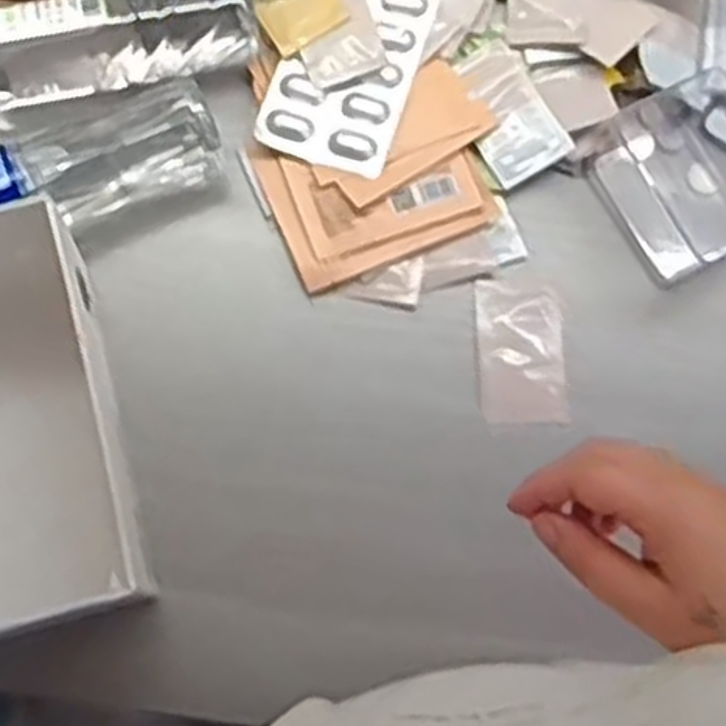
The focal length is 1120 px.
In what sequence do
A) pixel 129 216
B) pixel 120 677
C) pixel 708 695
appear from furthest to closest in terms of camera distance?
1. pixel 129 216
2. pixel 120 677
3. pixel 708 695

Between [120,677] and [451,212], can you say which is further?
[451,212]

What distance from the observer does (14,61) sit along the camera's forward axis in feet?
2.238

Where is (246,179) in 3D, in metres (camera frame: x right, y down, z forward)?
(-0.073, -0.114, 0.687)

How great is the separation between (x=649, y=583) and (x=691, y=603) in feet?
0.061

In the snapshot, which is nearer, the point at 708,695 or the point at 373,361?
the point at 708,695

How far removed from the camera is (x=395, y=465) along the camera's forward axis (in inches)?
26.11

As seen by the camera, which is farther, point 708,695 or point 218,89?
point 218,89

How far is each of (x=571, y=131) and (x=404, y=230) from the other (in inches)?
4.91

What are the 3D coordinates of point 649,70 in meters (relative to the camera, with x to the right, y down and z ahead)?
(0.173, -0.178, 0.679)

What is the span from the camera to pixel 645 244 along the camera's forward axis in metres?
0.697

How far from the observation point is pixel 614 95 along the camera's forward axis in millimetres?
689

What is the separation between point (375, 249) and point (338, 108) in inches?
3.65

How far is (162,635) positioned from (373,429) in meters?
0.165

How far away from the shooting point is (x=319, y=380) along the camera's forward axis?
2.180 ft

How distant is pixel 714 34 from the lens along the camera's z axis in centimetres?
71.2

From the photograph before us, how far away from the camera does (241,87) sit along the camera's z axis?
0.701 meters

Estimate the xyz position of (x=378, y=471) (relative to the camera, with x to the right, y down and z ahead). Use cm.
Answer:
(0.8, 6.2, 66.2)

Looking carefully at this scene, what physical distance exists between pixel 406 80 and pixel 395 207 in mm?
83

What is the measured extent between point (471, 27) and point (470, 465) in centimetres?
27.4

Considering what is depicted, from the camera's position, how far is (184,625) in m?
0.624

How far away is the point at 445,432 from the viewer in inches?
26.21

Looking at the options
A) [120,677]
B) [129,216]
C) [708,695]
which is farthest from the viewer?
[129,216]
